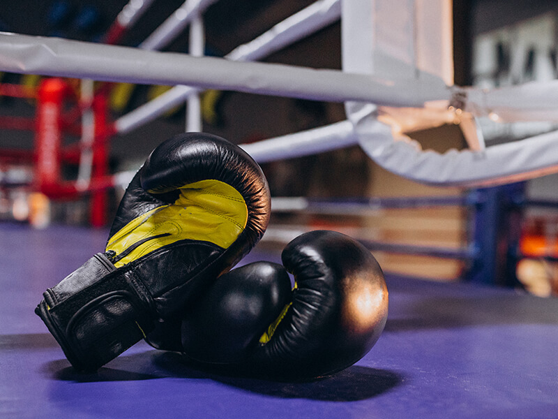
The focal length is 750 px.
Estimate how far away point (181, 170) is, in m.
0.784
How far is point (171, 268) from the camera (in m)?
0.814
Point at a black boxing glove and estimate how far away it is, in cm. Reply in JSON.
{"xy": [160, 248], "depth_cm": 82.5}
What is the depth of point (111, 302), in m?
0.802
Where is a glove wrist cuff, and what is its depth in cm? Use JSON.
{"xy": [96, 312], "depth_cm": 79.7}
